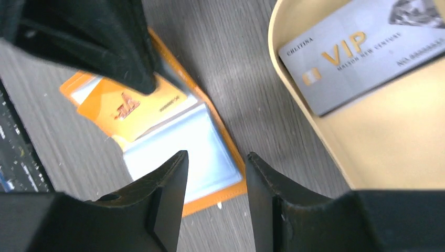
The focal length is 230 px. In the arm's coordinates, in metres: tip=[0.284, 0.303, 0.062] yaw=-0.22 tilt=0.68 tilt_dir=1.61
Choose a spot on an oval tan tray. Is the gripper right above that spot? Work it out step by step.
Oval tan tray: pixel (398, 136)
Going straight down, the gripper lands at: (225, 141)
Error right in the image ≈ 0.125 m
Error up in the image ≈ 0.010 m
Image right, in the arm's axes = (cos(yaw), sin(yaw)) = (cos(-0.22), sin(-0.22)) = (0.976, -0.218)
Image up, in the arm's axes = (-sin(yaw), cos(yaw)) = (0.218, 0.976)
Move = error right × image right + error up × image up = 0.125 × (0.976, -0.218) + 0.010 × (0.218, 0.976) = (0.124, -0.017) m
New position = tip + move = (0.284, 0.303) + (0.124, -0.017) = (0.408, 0.286) m
Distance to move = √(0.124² + (-0.017)²) = 0.125 m
Lined up (within 0.02 m)? 0.125 ≥ 0.02, so no
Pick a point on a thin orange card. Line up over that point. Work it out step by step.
Thin orange card: pixel (132, 107)
Going straight down, the gripper lands at: (225, 141)
Error right in the image ≈ -0.075 m
Error up in the image ≈ 0.027 m
Image right, in the arm's axes = (cos(yaw), sin(yaw)) = (cos(-0.22), sin(-0.22)) = (0.976, -0.218)
Image up, in the arm's axes = (-sin(yaw), cos(yaw)) = (0.218, 0.976)
Move = error right × image right + error up × image up = -0.075 × (0.976, -0.218) + 0.027 × (0.218, 0.976) = (-0.067, 0.043) m
New position = tip + move = (0.284, 0.303) + (-0.067, 0.043) = (0.217, 0.346) m
Distance to move = √((-0.067)² + 0.043²) = 0.080 m
Lined up before the move (within 0.02 m)? 0.080 ≥ 0.02, so no
